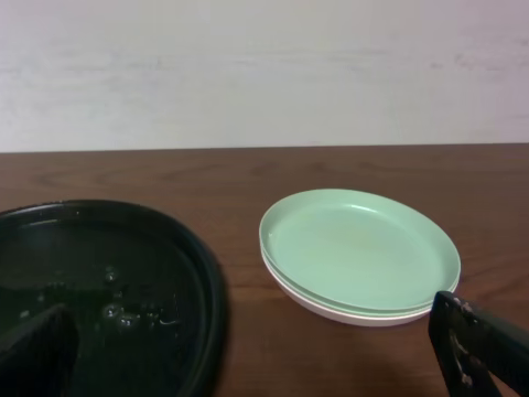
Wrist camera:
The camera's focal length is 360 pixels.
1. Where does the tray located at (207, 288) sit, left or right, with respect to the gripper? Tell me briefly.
Left, no doubt.
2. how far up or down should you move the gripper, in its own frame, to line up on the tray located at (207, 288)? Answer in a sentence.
It's 13.6 centimeters down in the gripper's frame.
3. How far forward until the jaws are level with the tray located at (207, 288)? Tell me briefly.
18.5 centimeters in the pointing direction.
